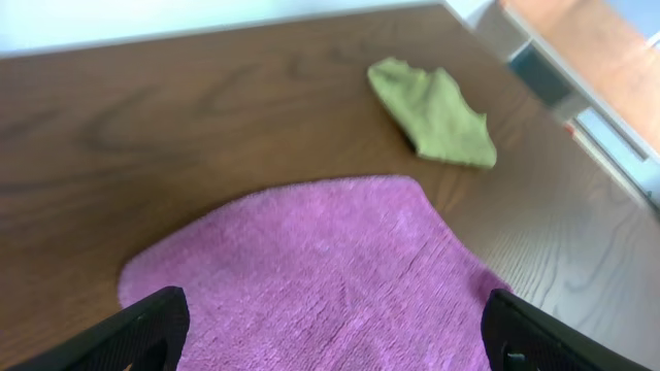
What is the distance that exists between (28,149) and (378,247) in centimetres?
31.4

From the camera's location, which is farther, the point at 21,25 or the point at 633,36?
the point at 633,36

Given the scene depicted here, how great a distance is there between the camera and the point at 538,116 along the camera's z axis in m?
0.698

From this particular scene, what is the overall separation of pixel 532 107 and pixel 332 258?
62.1 cm

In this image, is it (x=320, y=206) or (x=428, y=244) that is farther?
(x=428, y=244)

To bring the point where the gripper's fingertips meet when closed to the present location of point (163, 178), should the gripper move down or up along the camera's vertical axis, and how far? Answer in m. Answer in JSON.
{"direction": "up", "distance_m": 0.040}

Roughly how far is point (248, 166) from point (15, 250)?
0.182 meters

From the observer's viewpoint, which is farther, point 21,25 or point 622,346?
point 622,346

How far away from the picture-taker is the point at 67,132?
0.276 m

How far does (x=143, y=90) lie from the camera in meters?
0.327

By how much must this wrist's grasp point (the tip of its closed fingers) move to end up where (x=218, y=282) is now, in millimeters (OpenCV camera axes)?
(-91, 44, 172)

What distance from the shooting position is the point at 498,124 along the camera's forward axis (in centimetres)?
60.4

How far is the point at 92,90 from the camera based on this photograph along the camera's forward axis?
0.304 meters

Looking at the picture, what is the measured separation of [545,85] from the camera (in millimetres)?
1046

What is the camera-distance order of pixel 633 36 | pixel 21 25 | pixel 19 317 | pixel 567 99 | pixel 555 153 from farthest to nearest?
pixel 633 36
pixel 567 99
pixel 555 153
pixel 21 25
pixel 19 317

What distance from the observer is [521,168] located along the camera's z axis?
0.558 metres

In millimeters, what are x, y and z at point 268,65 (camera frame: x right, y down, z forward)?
(-81, -153, 422)

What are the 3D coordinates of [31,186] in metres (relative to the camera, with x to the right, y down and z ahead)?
(-0.223, 0.000, 0.246)

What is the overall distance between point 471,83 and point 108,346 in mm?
692

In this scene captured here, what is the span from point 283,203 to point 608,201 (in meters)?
0.660

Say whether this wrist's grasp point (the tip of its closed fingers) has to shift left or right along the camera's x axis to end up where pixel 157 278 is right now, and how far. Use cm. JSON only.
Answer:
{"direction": "left", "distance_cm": 13.1}

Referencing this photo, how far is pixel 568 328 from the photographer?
6.9cm

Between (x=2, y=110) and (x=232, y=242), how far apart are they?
0.681 feet

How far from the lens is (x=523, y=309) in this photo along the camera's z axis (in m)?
0.078

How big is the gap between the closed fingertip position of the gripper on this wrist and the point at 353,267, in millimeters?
237

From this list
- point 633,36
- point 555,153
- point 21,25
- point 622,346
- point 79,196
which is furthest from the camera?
point 633,36

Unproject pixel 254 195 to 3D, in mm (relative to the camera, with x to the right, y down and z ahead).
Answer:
(-74, 9, 318)
